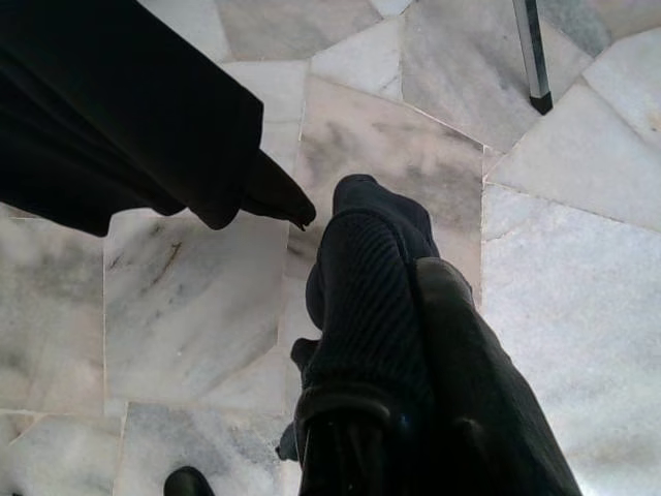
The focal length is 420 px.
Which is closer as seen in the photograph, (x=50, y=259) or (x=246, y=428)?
(x=246, y=428)

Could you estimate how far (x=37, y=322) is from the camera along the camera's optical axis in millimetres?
747

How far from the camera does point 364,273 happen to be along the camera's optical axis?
0.221 ft

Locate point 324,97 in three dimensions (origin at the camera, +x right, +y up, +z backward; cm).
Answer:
(-1.2, 26.8, -76.4)

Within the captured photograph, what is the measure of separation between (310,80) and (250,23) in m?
0.189

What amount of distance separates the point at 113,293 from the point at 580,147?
842 millimetres

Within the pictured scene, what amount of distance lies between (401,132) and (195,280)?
442 millimetres

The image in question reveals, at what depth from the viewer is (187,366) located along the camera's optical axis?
2.263ft

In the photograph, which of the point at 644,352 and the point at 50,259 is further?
the point at 50,259

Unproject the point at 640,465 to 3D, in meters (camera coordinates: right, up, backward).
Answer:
(0.432, -0.310, -0.578)

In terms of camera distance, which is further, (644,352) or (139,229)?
(139,229)

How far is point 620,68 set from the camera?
70.2cm

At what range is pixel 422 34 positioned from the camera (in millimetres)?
763

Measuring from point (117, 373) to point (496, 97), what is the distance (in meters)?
0.806

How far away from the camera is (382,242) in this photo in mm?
73

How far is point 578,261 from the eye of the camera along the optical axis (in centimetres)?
64.4

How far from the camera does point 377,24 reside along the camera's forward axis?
783mm

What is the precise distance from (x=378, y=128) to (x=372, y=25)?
0.711 feet

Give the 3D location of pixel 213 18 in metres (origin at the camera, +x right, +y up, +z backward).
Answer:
(-0.242, 0.460, -0.843)

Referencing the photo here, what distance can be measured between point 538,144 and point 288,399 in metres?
0.586

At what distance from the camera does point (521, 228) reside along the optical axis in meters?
0.665
